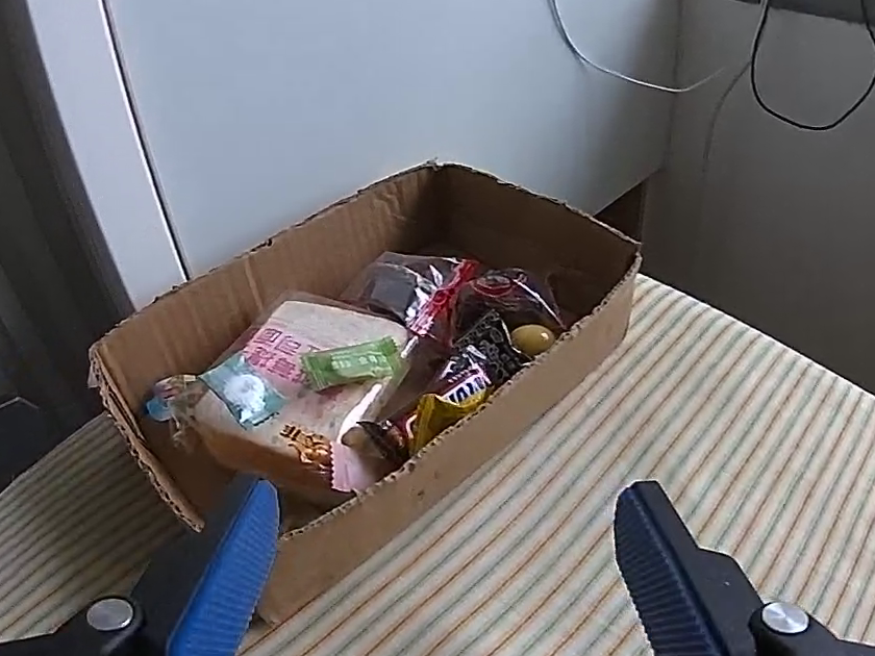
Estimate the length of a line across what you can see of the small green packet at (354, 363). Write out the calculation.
Physical size ≈ 4.9 cm
Edge pixels: (303, 374), (401, 354)
Size in pixels = sqrt((401 - 303)^2 + (374 - 354)^2) = 100 px
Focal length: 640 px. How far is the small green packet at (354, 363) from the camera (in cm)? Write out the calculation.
Distance from the camera = focal length * physical size / size in pixels = 640 * 4.9 / 100 = 31.4 cm
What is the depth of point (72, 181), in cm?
28.8
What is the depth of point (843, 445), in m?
0.292
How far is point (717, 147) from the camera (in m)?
0.707
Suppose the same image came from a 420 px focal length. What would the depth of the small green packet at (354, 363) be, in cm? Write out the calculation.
Distance from the camera = focal length * physical size / size in pixels = 420 * 4.9 / 100 = 20.6 cm
